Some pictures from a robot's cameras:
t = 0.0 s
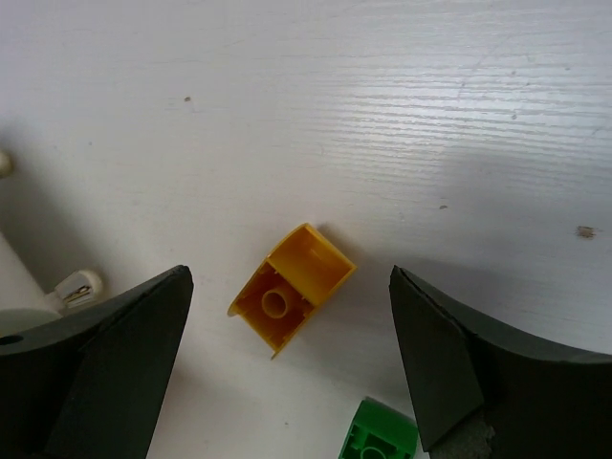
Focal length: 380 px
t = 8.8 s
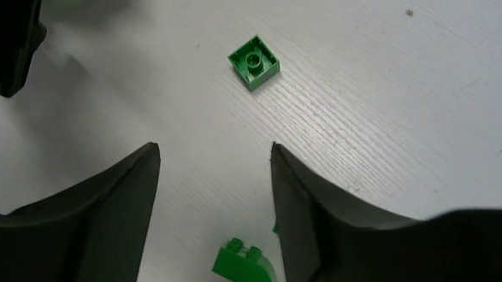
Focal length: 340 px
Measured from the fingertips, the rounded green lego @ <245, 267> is 13.4cm away.
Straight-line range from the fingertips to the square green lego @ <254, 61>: 16.1cm.
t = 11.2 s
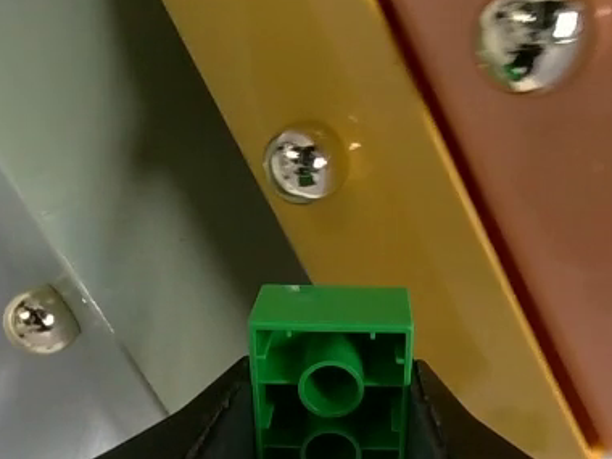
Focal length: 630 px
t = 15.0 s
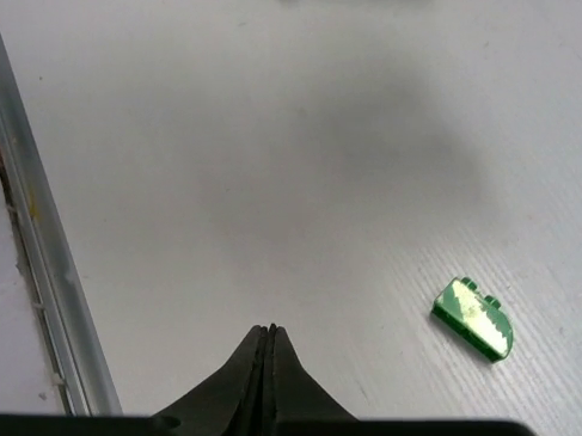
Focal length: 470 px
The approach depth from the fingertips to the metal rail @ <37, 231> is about 19.3cm.
